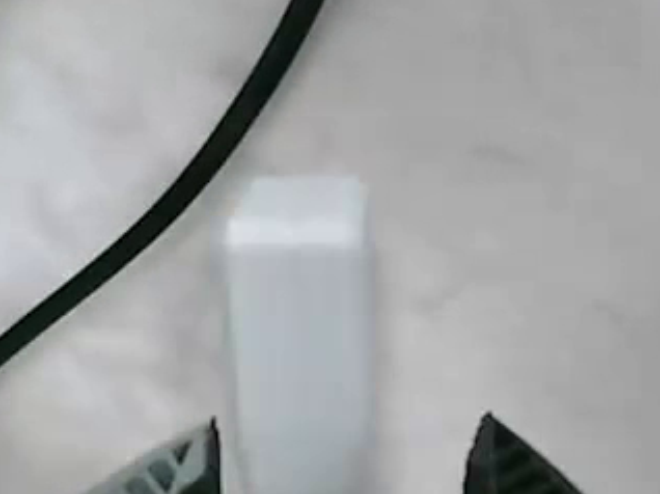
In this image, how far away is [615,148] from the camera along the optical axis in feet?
0.52

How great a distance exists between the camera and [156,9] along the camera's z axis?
172 millimetres

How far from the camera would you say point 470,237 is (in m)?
0.16

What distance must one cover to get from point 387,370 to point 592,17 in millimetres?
68

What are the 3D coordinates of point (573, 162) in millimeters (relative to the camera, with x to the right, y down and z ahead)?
(40, -14, 159)

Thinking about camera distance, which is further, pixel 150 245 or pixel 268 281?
pixel 150 245

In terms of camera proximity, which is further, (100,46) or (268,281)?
(100,46)

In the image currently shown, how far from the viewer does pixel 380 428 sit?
16.7 centimetres

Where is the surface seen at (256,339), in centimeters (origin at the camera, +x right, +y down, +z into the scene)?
(-1.2, 1.5, 14.8)

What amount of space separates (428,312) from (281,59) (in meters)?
0.05

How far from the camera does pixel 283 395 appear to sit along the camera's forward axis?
0.489 feet

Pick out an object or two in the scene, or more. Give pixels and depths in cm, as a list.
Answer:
- white corded block (297, 333): 14.7 cm

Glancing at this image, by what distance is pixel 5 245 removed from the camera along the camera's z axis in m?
0.18

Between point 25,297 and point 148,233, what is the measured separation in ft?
0.10

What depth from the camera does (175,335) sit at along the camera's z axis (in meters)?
0.17

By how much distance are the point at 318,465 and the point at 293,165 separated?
0.05 metres

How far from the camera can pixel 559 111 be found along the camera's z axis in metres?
0.16
